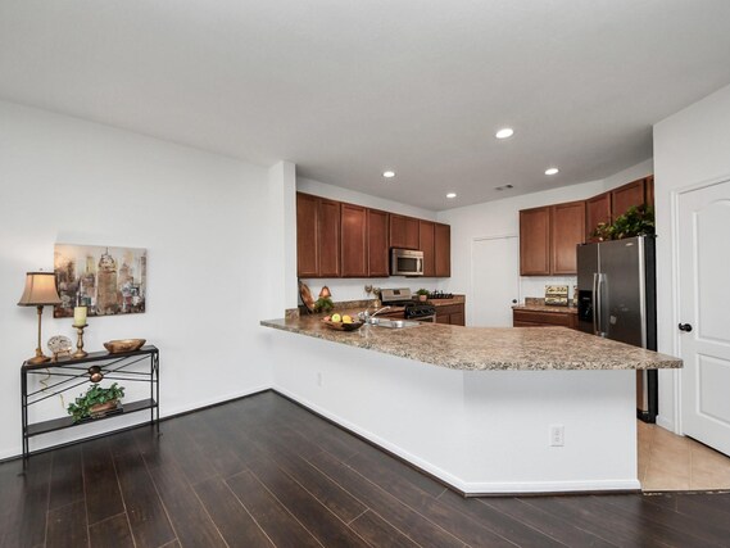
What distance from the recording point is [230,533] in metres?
1.75

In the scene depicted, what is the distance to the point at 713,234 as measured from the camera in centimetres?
230

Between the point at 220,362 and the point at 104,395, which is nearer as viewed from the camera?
the point at 104,395

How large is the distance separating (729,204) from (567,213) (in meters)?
2.08

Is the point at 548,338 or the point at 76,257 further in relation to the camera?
the point at 76,257

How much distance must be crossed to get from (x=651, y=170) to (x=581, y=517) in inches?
143

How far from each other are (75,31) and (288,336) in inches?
111

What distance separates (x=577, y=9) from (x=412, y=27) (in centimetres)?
81

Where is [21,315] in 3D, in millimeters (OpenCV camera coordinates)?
(-2626, 316, 2605)

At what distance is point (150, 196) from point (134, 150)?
421mm

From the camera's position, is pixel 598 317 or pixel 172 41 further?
pixel 598 317

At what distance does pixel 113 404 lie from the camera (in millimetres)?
2777

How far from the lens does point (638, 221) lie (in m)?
3.01

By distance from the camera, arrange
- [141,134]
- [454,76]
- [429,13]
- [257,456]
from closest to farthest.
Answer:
[429,13] < [454,76] < [257,456] < [141,134]

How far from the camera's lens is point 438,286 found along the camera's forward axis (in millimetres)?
6277

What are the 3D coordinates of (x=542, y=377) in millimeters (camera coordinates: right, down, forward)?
(1092, 639, 1931)

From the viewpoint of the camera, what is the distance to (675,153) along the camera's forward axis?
2561 millimetres

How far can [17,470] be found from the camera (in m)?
2.41

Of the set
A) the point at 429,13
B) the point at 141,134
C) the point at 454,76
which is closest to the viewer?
the point at 429,13

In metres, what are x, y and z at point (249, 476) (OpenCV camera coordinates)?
(-0.78, 1.39, 2.25)

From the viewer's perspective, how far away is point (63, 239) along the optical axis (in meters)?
2.76

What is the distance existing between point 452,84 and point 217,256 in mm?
2799

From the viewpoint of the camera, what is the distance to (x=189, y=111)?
2629 mm
